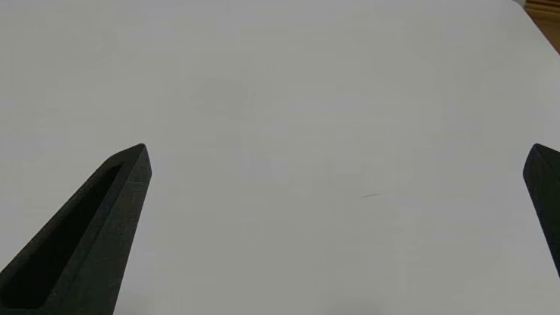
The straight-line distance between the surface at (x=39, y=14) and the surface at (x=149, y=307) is 32.8 cm.
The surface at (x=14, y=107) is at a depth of 32.2 cm.
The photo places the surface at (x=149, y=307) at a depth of 21.3 cm.
